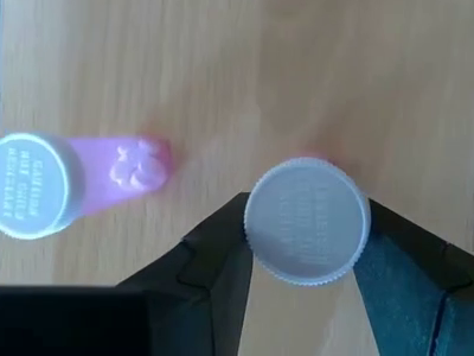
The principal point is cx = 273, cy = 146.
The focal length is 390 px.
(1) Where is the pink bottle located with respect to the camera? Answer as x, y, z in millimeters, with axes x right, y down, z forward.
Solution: [7, 16, 82]
